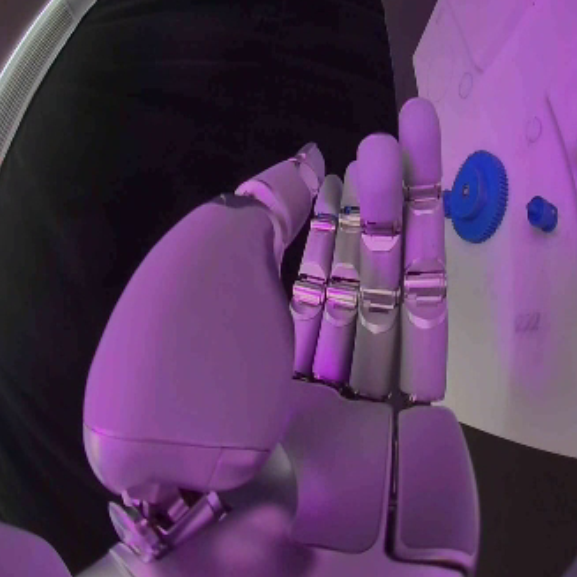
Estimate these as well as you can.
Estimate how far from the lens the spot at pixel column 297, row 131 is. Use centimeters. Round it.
66 centimetres.
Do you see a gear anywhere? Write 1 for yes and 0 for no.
1
